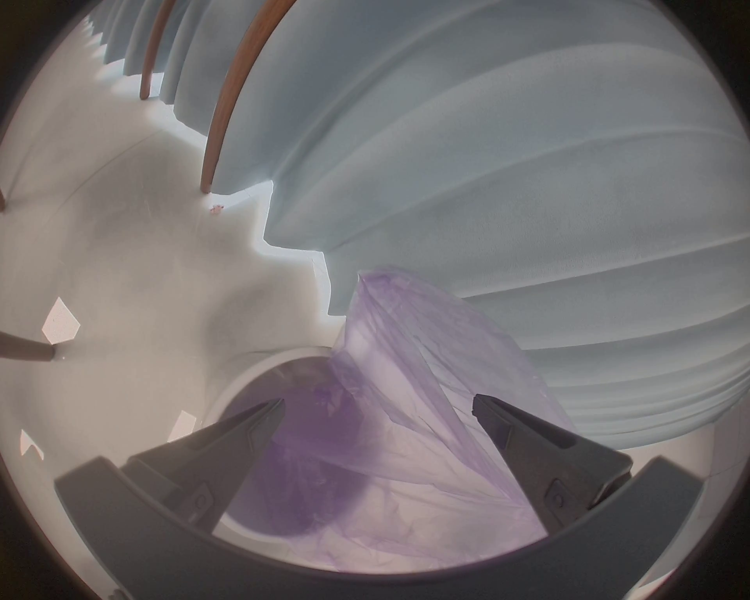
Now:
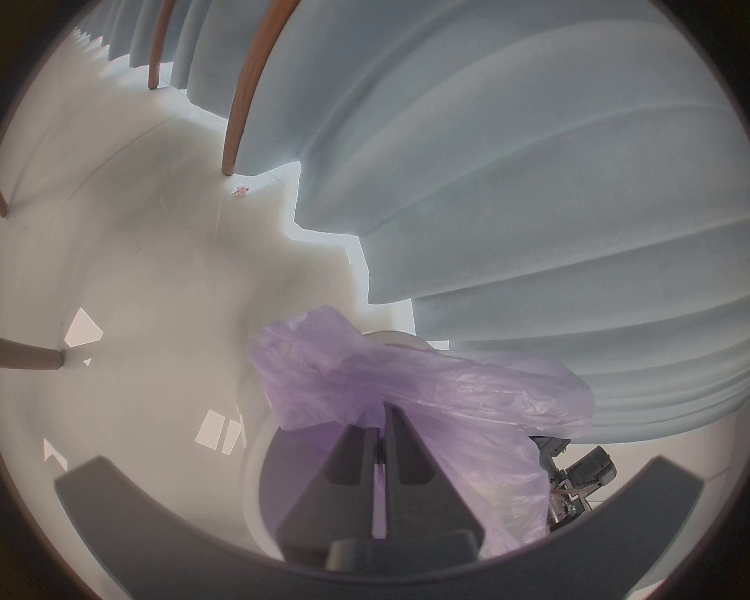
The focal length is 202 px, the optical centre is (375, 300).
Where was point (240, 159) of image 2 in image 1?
[217, 178]
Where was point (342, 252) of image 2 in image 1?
[307, 266]
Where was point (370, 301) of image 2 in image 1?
[330, 313]
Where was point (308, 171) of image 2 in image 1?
[279, 192]
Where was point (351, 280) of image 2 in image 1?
[315, 293]
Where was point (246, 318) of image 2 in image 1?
[216, 324]
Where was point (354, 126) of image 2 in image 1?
[315, 159]
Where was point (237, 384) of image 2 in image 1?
[205, 383]
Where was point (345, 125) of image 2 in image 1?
[310, 155]
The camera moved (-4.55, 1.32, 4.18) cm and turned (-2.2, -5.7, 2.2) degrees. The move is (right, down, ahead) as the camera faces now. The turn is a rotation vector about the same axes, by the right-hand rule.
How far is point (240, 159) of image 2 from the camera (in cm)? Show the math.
In image 1: (217, 178)
Lens distortion: too large to triangulate
Depth by eye ≈ 24.9 cm
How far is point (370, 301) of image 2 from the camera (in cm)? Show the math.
In image 1: (330, 313)
Lens distortion: small
Corrected for the turn = (330, 313) rotated by (2.2, 5.7, -2.2) degrees = (351, 306)
Shift in x = 351 − 370 = -19 px
Pixels from centre = 351 − 375 = -24 px
Depth = (focal length × move right − pixels from centre × move ahead) / shift = (202 × (-4.55) − (-24) × 4.18) / (-19) = (-919.1 − (-100.32)) / (-19) = -818.78 / (-19) = 43.1 cm
